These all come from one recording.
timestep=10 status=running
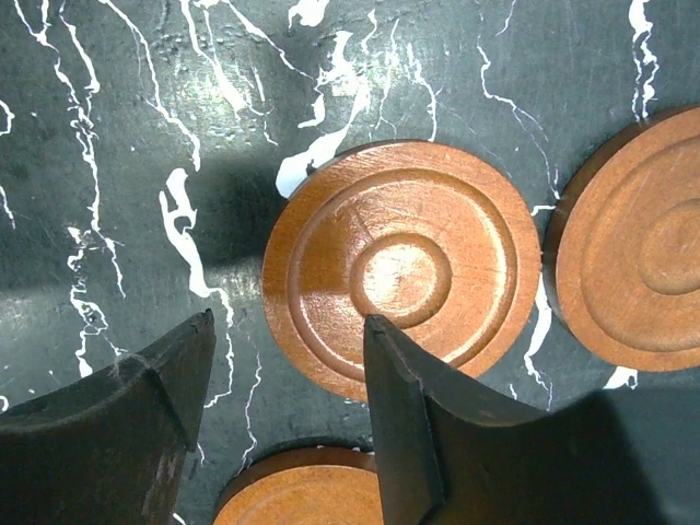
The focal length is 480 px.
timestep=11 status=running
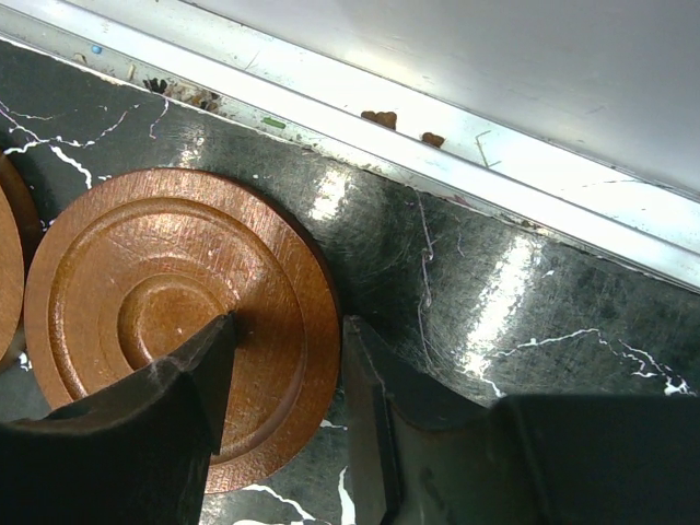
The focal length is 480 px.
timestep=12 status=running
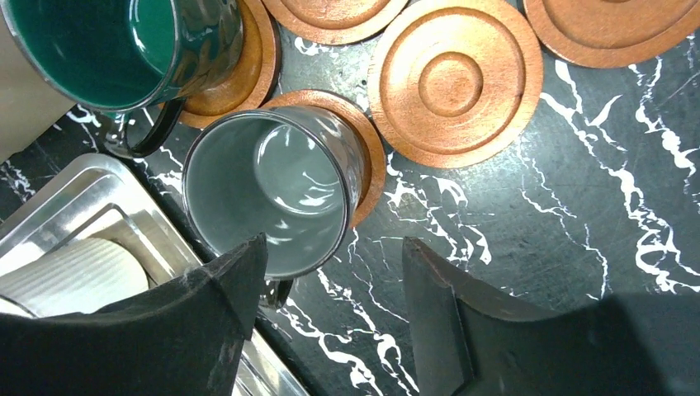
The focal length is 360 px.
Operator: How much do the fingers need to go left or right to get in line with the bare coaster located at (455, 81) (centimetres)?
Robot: right by 7.8
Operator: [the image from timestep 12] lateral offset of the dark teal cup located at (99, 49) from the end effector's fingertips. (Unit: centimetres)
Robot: left by 13.9
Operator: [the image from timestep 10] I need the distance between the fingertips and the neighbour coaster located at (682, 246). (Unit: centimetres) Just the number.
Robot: 16.8
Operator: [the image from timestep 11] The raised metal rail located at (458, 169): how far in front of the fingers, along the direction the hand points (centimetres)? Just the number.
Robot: 3.9
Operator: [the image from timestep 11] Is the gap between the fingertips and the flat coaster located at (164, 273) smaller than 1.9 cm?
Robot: nope
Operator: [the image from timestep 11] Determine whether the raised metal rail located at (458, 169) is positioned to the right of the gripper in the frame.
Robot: yep
